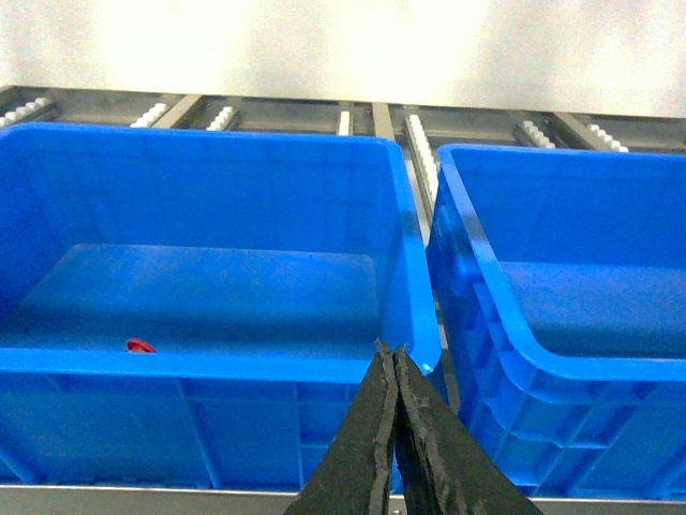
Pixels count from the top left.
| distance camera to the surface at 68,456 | 11.6 inches |
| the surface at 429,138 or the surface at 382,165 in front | the surface at 382,165 |
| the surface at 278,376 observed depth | 8.8 inches |
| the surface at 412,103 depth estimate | 41.5 inches |
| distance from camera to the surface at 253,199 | 20.2 inches |
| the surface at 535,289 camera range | 21.1 inches |
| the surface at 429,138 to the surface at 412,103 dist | 3.8 inches |
